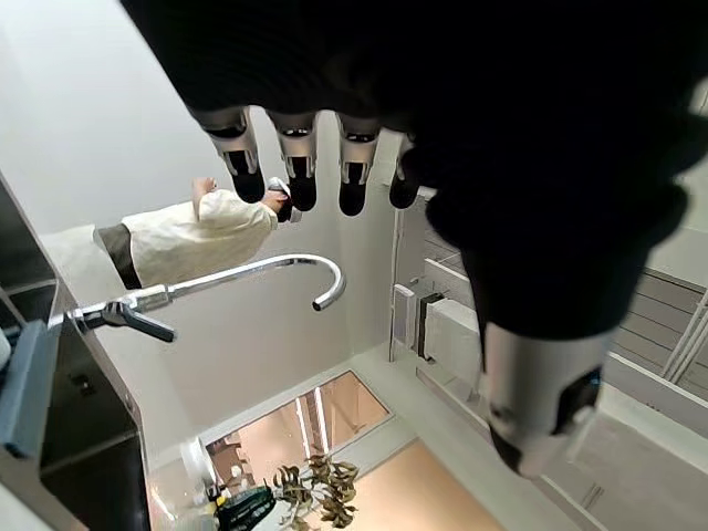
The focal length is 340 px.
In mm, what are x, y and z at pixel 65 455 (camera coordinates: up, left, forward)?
(-268, 467, 546)

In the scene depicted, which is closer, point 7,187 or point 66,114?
point 7,187

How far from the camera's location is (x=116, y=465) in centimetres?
58.0

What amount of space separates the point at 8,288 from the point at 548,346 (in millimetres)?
633

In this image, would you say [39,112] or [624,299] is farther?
[39,112]

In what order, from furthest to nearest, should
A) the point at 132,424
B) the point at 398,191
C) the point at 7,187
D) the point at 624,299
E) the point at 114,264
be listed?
the point at 114,264, the point at 132,424, the point at 7,187, the point at 398,191, the point at 624,299

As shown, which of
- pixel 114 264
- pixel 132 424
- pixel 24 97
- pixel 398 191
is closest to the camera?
pixel 398 191

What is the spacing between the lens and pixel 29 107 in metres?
1.452

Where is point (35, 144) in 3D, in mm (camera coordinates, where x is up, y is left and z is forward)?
(624, 1435, 1518)

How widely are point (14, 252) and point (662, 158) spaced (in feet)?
2.082

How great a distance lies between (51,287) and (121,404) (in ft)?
0.686

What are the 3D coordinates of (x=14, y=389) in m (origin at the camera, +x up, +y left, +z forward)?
(-0.088, 0.292, 0.289)

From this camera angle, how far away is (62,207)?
1.668 m

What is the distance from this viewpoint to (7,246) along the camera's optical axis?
0.440 meters

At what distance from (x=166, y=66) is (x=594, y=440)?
199.4 centimetres

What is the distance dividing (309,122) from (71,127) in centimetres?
201.0

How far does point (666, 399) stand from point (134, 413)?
176.8 cm

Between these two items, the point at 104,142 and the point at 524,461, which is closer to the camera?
the point at 524,461

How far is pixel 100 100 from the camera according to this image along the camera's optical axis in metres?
1.543

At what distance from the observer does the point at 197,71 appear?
0.070 meters

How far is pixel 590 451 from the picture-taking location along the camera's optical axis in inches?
63.90

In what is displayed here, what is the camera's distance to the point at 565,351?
2.65 inches

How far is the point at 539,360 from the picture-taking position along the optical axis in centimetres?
6.9
